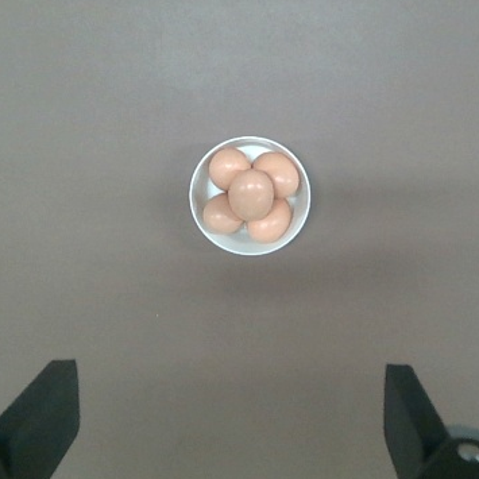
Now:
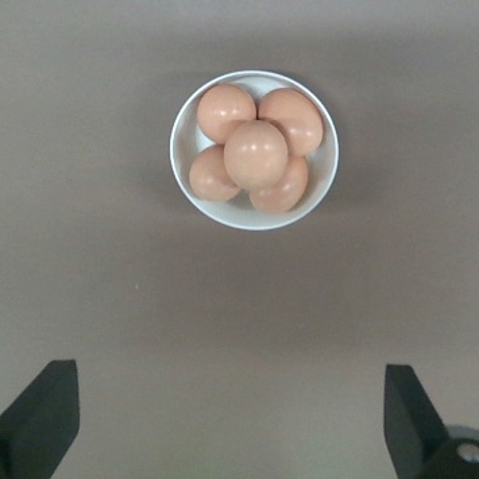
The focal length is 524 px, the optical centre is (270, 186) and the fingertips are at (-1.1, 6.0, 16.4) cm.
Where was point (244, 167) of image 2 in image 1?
[242, 201]
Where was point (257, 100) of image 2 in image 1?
[251, 159]
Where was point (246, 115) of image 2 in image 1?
[244, 167]
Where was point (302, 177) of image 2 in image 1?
[285, 215]
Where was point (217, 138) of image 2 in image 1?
[223, 185]
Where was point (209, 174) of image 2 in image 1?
[218, 211]
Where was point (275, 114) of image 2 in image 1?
[265, 167]
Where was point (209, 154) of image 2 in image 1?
[218, 198]
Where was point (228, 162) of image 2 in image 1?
[231, 199]
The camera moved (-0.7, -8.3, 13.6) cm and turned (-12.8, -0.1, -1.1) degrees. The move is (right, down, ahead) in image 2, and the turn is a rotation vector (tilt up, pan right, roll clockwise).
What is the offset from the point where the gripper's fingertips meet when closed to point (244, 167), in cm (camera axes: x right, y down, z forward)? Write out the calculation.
In image 1: (242, 201)
Lens distortion: small
With the camera's turn undone = (242, 201) rotated by (12.8, 0.1, 1.1) degrees = (243, 82)
Disparity in y = 82 - 167 = -85 px
Pixels from centre = 82 - 186 = -104 px
Depth = (focal length * move down - pixels from centre * move ahead) / disparity = (524 * (-8.3) - (-104) * 13.6) / (-85) = (-4349.2 - (-1414.4)) / (-85) = -2934.8 / (-85) = 34.5 cm
Right of the camera = (x - centre x) * depth / focal length = (244 - 270) * 34.5 / 524 = -1.7 cm
Down from the camera = (y - centre y) * depth / focal length = (167 - 186) * 34.5 / 524 = -1.3 cm
Offset = (right, down, depth) - fingertips = (-1.7, -1.3, 34.5) - (-1.1, 6.0, 16.4) = (-0.6, -7.3, 18.1) cm
Is that point where the fingertips would close? no
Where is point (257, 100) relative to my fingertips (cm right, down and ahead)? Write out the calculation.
In image 1: (251, 159)
Lens distortion: small
With the camera's turn undone = (251, 159) rotated by (12.8, 0.1, 1.1) degrees = (253, 38)
Disparity in y = 38 - 100 = -62 px
Pixels from centre = 38 - 186 = -148 px
Depth = (focal length * move down - pixels from centre * move ahead) / disparity = (524 * (-8.3) - (-148) * 13.6) / (-62) = (-4349.2 - (-2012.8)) / (-62) = -2336.4 / (-62) = 37.7 cm
Right of the camera = (x - centre x) * depth / focal length = (257 - 270) * 37.7 / 524 = -0.9 cm
Down from the camera = (y - centre y) * depth / focal length = (100 - 186) * 37.7 / 524 = -6.2 cm
Offset = (right, down, depth) - fingertips = (-0.9, -6.2, 37.7) - (-1.1, 6.0, 16.4) = (0.2, -12.2, 21.3) cm
Is that point where the fingertips would close? no
